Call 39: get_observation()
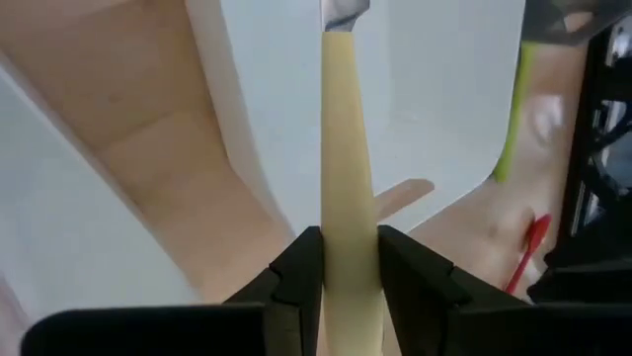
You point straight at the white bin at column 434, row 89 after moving 2.4 in right and 1.6 in up.
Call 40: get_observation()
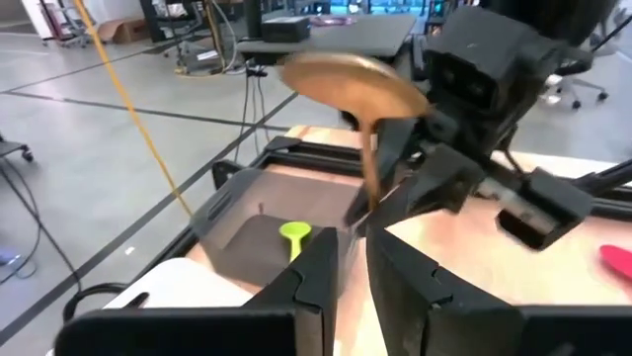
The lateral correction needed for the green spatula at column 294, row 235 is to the left.
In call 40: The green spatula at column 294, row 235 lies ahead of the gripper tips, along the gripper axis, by 11.0 in.
